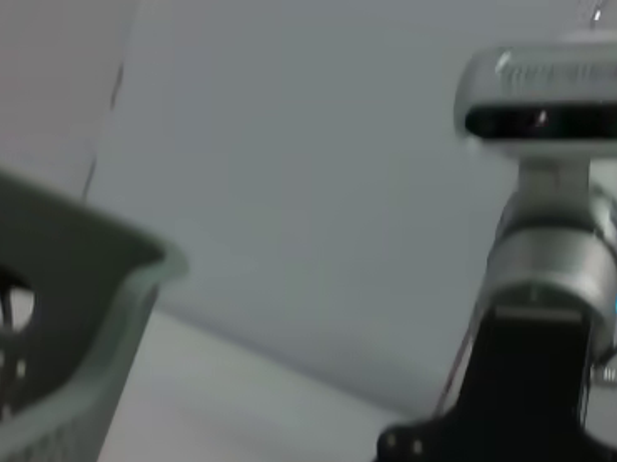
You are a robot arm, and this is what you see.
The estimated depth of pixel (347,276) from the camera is 90.2 cm.
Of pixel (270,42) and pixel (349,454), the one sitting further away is pixel (270,42).
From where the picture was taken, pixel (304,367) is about 92.0 cm away.
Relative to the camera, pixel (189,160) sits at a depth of 93.5 cm.
